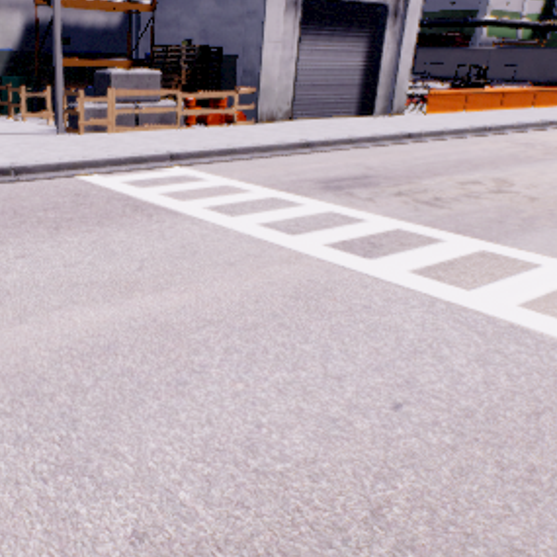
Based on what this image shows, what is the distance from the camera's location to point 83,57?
2495 centimetres

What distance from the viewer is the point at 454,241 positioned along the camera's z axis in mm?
10340

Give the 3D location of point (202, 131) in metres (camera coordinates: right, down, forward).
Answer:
(-2.58, -4.75, 20.38)

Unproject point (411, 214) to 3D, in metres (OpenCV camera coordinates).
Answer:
(2.24, -1.13, 11.97)

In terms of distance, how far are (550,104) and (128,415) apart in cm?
3955

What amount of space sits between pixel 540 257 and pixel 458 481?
6186 mm

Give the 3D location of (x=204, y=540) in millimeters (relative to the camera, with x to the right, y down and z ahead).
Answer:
(-434, 1490, 3502)

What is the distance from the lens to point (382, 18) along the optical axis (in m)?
27.3

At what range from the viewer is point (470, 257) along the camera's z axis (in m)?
9.57

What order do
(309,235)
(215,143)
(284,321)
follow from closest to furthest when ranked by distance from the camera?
(284,321), (309,235), (215,143)

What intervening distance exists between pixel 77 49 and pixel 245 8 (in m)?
7.78

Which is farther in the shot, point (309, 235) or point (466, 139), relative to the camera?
point (466, 139)

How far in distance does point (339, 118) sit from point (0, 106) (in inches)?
542

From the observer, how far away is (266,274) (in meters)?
8.06

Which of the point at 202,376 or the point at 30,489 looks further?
the point at 202,376

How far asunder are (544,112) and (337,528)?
114ft

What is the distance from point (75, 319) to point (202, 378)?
5.64ft

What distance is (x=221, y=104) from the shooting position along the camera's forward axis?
2244 cm

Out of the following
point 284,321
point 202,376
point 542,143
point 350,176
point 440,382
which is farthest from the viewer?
point 542,143

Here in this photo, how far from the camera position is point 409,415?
16.9ft

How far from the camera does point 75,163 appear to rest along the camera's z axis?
13704 millimetres

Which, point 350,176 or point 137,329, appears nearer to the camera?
point 137,329

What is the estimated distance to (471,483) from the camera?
4.40 meters
